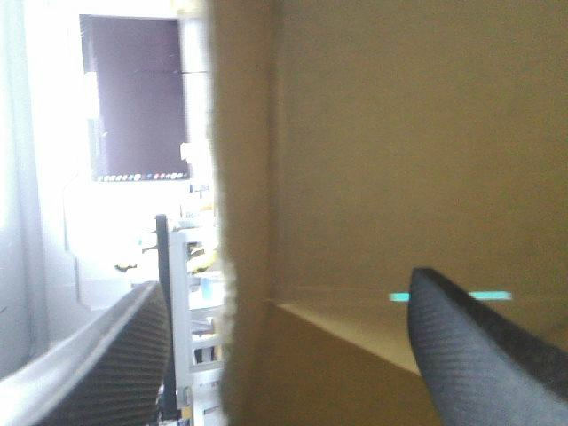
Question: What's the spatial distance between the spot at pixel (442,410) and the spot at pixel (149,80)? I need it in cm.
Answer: approximately 435.3 centimeters

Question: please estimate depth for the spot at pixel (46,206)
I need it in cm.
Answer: approximately 446.6 centimeters

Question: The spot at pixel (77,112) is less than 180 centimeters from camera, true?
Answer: no

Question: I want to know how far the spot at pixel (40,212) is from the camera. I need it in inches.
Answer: approximately 175.1 inches

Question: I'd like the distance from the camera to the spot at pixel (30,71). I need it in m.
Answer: approximately 4.228 meters

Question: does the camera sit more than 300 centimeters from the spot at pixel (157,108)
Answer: yes

